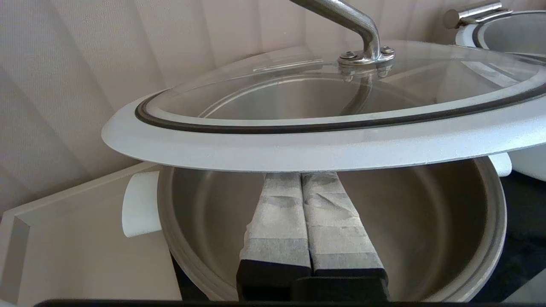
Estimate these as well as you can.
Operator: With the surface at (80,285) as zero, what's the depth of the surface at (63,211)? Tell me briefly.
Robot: My estimate is 74 mm.
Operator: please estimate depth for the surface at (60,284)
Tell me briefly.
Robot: It's 312 mm away.
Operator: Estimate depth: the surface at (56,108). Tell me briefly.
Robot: Approximately 367 mm.
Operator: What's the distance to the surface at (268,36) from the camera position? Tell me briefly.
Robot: The camera is 433 mm from the surface at (268,36).
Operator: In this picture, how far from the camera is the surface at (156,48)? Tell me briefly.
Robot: Looks like 378 mm.
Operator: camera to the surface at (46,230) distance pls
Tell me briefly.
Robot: The surface at (46,230) sits about 365 mm away.
